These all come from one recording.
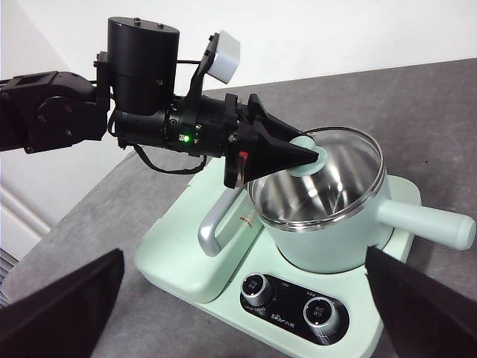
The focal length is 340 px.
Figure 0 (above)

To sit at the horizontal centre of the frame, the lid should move left.
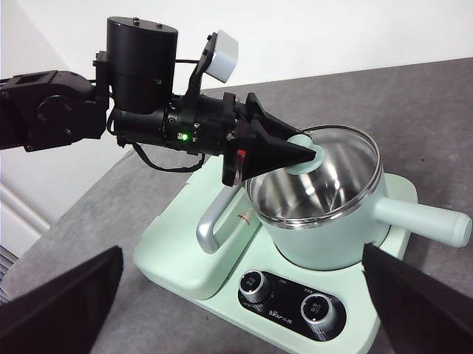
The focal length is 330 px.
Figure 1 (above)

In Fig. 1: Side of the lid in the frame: right.
